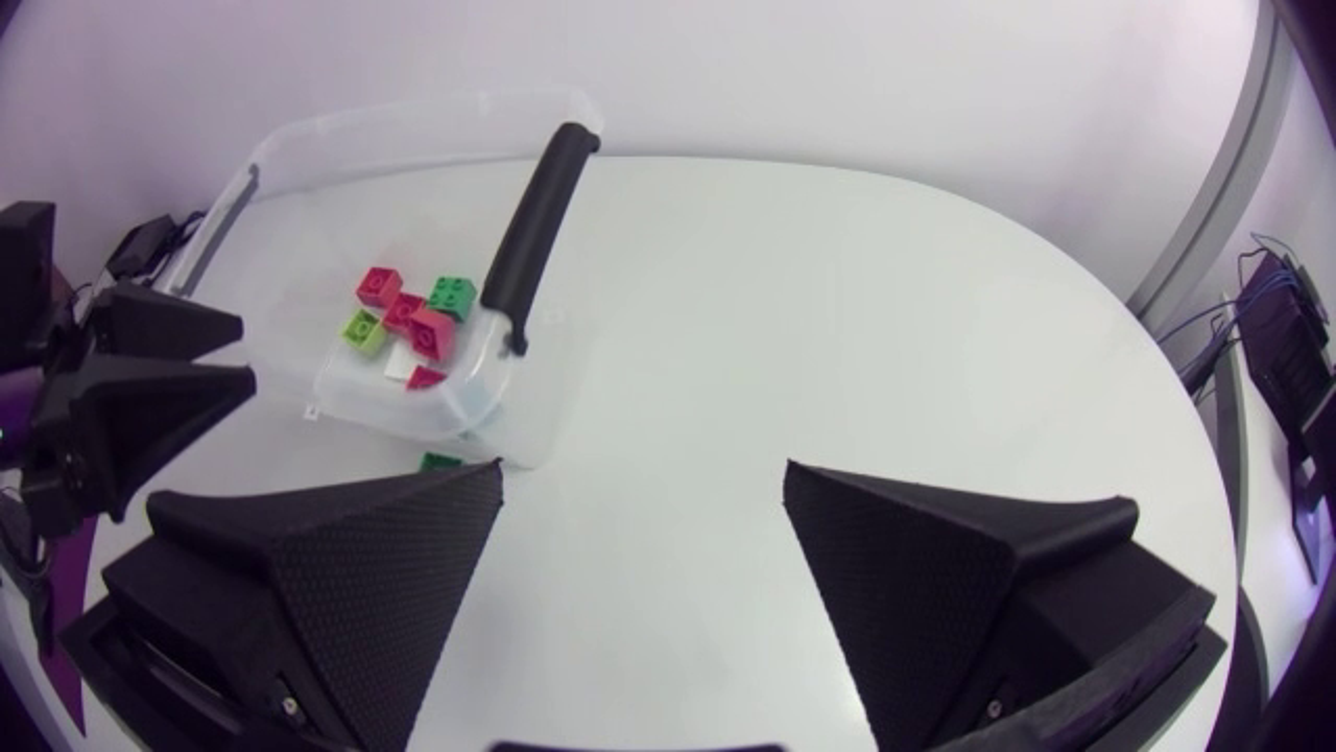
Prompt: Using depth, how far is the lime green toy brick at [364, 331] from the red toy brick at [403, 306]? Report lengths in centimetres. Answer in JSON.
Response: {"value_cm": 4.4}

